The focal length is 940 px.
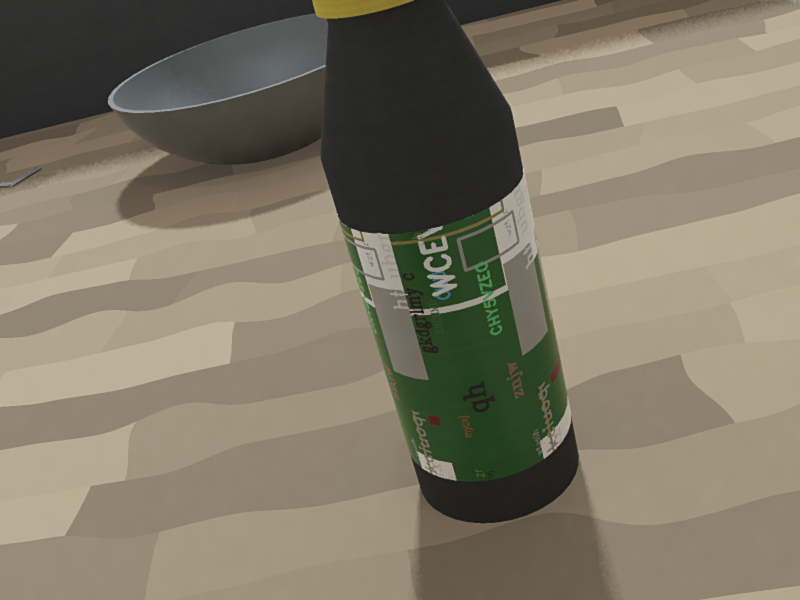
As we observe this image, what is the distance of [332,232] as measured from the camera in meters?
0.45

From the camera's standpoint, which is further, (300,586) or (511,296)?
(300,586)

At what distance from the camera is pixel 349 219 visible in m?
0.22

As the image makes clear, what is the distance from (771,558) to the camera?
0.22 meters

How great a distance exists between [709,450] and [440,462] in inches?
2.93

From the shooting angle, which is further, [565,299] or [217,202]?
[217,202]

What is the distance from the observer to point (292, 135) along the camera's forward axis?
1.741 feet

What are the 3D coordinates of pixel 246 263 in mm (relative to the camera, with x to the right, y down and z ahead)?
(-72, -17, 441)

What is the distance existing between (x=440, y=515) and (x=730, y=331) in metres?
0.11

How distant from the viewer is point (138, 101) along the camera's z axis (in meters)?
0.60

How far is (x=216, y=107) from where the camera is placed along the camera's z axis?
50.0 centimetres

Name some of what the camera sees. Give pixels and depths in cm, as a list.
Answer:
- bowl (227, 74): 64.6 cm

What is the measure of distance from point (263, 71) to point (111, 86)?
0.743 ft

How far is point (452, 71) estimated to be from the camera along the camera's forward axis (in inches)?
8.05

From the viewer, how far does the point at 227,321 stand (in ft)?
1.29

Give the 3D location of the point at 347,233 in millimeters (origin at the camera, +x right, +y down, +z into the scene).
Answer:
(-13, -16, 226)

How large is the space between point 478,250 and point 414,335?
2.7 cm

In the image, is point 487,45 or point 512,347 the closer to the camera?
point 512,347
